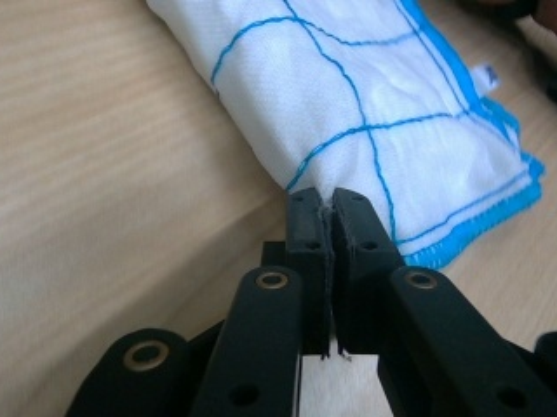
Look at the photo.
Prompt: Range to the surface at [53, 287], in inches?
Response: 4.0in

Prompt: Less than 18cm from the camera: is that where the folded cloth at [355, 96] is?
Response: yes

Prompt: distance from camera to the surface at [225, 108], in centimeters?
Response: 14.2cm

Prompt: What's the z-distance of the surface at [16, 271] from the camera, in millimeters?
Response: 100mm

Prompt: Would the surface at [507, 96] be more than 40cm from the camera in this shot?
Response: no

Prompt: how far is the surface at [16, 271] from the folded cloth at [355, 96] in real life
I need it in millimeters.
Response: 113mm

